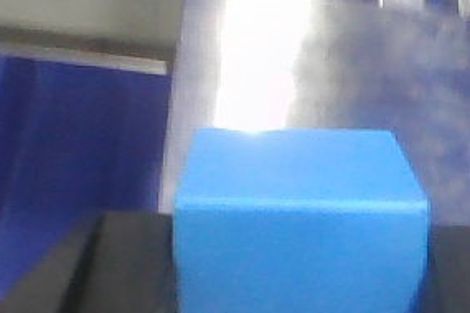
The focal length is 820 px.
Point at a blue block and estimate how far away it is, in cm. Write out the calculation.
Pixel: (302, 229)
Opposite edges: (180, 277), (421, 277)
Size in pixels = 421 - 180 = 241 px
Physical size ~ 3.2 cm
Distance = focal length * physical size / size in pixels = 820 * 3.2 / 241 = 10.9 cm
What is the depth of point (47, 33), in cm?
63.7
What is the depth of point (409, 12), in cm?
59.3
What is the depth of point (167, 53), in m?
0.655
